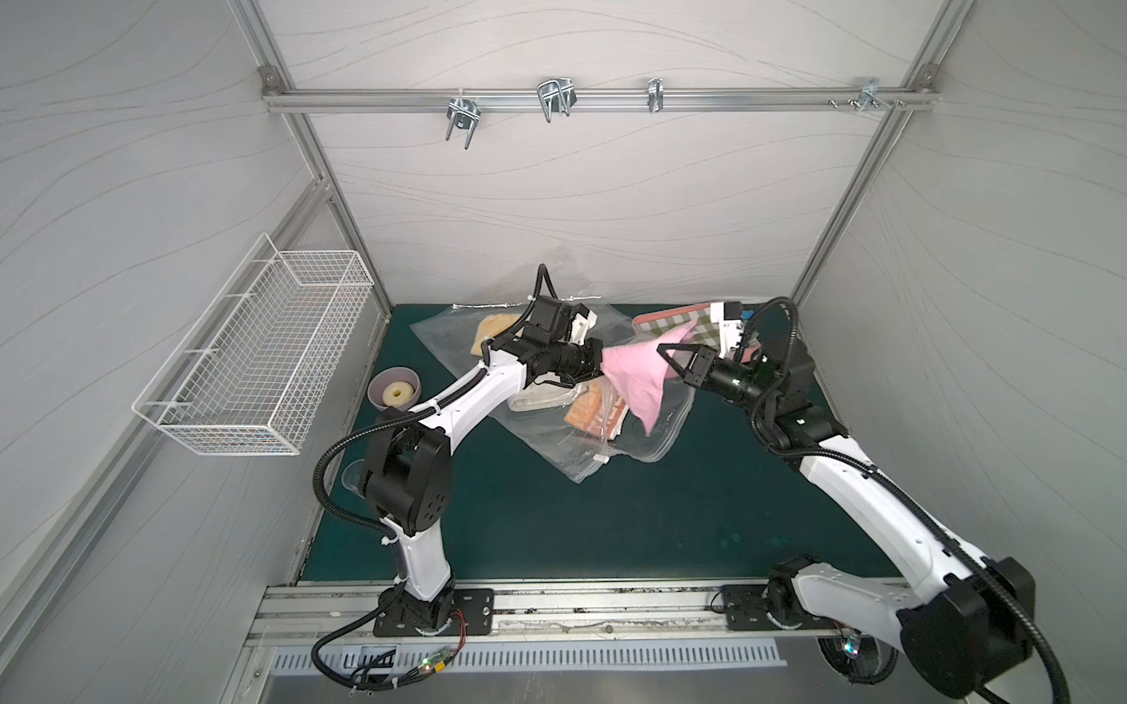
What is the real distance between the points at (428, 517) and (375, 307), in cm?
89.6
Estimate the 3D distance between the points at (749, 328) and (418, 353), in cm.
82.2
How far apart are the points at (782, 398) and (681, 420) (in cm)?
36.1
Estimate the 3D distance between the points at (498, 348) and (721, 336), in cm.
34.1
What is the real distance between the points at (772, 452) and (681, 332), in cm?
23.7
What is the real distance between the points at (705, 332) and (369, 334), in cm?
93.3
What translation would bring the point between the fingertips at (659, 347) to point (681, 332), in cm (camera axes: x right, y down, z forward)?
3.5, -2.4, -0.7
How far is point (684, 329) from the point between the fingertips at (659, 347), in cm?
5.0
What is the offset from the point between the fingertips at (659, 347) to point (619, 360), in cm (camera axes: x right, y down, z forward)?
-6.6, 2.4, 2.2
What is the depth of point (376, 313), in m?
1.25
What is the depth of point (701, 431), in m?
0.99
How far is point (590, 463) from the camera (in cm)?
80.6
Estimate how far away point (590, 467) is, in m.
0.80
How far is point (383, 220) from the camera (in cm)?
104.5
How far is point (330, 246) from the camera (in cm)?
99.6
